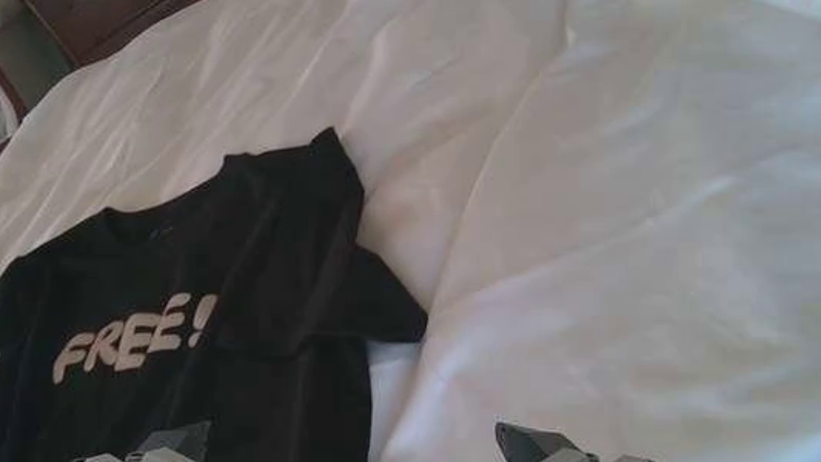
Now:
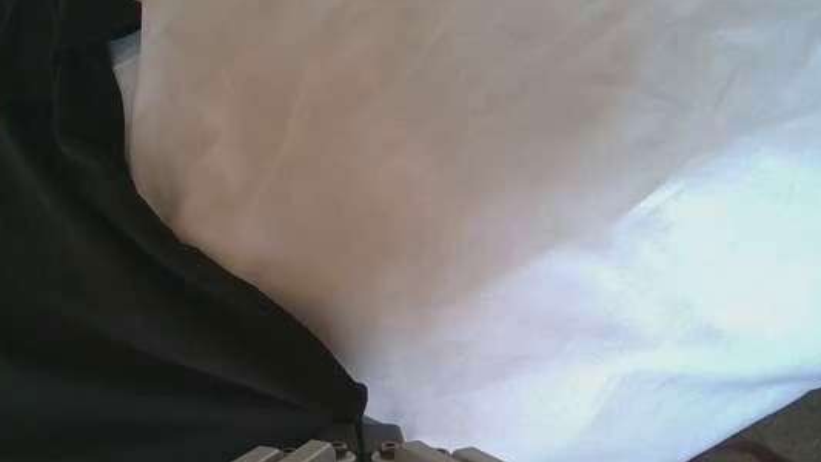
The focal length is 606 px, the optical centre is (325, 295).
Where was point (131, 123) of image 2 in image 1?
[382, 461]
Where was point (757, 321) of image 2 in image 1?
out of view
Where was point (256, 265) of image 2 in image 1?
out of view
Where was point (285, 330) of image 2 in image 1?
out of view
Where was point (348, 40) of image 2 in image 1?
out of view
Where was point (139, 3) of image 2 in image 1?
[425, 316]
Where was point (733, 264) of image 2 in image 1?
out of view
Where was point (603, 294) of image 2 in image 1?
out of view
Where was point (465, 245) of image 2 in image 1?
out of view
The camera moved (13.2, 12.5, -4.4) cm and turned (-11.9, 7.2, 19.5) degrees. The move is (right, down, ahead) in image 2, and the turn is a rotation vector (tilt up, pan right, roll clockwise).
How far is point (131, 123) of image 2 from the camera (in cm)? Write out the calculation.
In image 1: (382, 461)
Lens distortion: small
Without the rotation = (382, 461) rotated by (11.9, -7.2, -19.5) degrees = (336, 318)
Shift in x = 336 - 131 = 205 px
Pixels from centre = 336 - 325 = 11 px
Depth = (focal length * move right - pixels from centre * move ahead) / shift = (606 * 13.2 - 11 * (-4.4)) / 205 = (7999.2 - (-48.4)) / 205 = 8047.6 / 205 = 39.3 cm
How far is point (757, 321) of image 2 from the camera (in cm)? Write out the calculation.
In image 1: out of view, so can't triangulate
Depth ~ 23.3 cm
